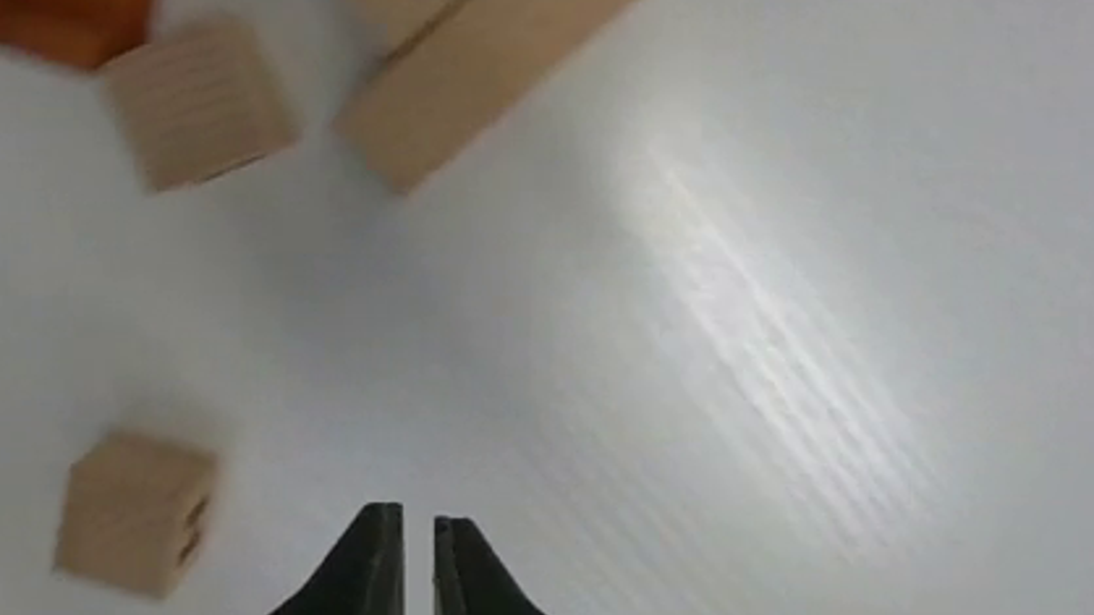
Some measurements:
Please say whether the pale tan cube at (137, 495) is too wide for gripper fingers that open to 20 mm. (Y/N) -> Y
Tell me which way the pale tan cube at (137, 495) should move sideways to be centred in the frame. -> right
